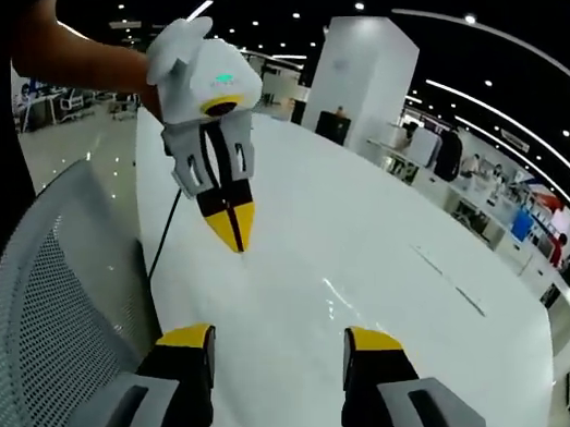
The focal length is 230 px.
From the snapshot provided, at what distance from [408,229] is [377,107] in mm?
2448

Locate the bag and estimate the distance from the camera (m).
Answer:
(334, 289), 0.346 m

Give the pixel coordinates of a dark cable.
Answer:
(162, 241)

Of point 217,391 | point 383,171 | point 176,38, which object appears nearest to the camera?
point 176,38

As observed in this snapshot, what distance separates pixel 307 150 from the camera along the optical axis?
1.06m

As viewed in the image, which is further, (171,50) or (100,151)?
(100,151)

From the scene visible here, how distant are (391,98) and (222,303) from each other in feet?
10.42

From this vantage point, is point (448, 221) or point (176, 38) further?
point (448, 221)

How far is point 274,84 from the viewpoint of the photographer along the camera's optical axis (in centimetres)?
517.9

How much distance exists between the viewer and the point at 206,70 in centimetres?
12.1

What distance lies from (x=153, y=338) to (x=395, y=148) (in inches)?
110.07

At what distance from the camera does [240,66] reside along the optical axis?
13.4cm

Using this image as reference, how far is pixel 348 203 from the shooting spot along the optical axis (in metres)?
0.66

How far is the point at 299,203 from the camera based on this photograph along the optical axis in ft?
1.87

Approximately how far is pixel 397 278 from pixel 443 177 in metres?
2.47

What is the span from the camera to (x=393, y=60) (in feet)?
7.29

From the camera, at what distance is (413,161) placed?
7.131 feet

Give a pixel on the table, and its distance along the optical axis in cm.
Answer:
(397,210), 73.4 cm

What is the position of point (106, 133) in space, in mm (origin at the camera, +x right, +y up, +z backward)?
(-3002, 1373, -2853)

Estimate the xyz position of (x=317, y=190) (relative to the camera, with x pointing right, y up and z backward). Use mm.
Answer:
(96, 69, -673)
